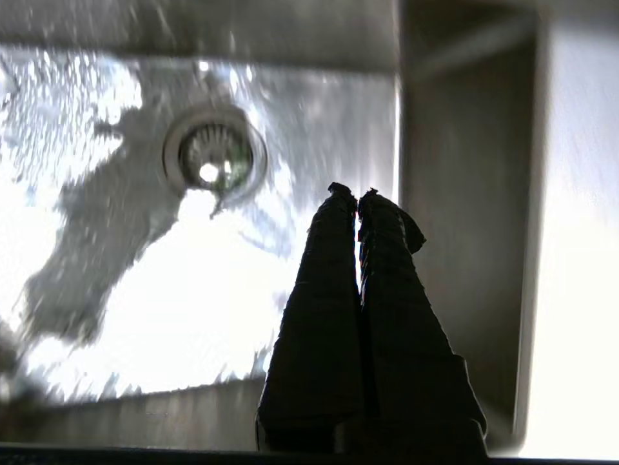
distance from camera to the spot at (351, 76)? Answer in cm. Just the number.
51.6
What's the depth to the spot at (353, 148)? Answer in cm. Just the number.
53.0
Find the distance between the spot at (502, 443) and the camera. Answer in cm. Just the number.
39.2
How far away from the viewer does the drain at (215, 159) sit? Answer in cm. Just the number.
48.5
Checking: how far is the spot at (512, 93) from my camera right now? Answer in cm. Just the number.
36.4
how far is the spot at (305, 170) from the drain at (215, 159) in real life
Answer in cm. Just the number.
10.8
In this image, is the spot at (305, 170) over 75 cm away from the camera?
No
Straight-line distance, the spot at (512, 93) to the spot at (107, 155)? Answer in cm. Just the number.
40.3
